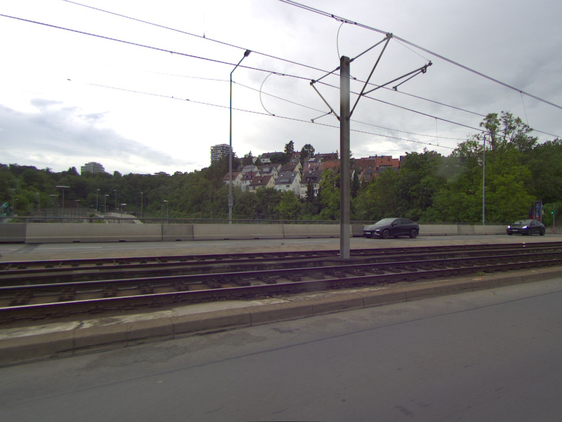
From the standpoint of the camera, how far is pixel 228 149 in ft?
76.9

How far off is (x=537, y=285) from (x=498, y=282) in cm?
72

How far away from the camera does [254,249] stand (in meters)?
13.3

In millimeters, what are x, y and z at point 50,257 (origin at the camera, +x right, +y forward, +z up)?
(-6330, 9616, -1243)

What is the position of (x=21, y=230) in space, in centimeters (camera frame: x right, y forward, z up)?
(-1182, 1603, -88)

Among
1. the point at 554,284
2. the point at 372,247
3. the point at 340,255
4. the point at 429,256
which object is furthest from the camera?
the point at 372,247

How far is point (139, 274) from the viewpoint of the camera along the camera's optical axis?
8091 millimetres

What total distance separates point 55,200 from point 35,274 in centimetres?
6326

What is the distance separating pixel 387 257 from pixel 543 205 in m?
69.9

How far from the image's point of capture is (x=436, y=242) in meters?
16.9

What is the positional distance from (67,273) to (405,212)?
50723 millimetres

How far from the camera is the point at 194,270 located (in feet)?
28.6

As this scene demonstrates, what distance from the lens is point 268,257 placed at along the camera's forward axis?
11.0 m

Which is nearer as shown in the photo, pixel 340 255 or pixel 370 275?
pixel 370 275

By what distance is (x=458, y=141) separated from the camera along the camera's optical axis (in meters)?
59.6

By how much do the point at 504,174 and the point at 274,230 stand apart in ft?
120

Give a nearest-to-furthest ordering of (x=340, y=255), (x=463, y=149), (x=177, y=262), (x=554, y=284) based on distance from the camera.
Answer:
(x=554, y=284) → (x=177, y=262) → (x=340, y=255) → (x=463, y=149)

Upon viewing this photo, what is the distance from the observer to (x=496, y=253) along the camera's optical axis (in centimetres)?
1321

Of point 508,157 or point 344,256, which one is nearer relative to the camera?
point 344,256

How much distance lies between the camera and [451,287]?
683 cm

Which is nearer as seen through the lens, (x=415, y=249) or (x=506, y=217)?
(x=415, y=249)

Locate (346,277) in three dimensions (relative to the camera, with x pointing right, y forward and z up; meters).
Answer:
(1.49, 7.76, -1.45)

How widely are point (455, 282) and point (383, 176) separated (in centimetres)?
5463
